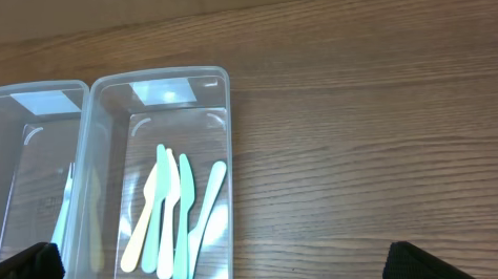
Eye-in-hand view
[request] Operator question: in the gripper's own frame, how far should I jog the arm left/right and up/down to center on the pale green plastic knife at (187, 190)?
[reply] Left: 4.5 cm, then down: 19.8 cm
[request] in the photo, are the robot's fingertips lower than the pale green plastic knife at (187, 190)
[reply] Yes
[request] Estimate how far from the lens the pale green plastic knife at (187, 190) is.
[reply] Approximately 47.1 cm
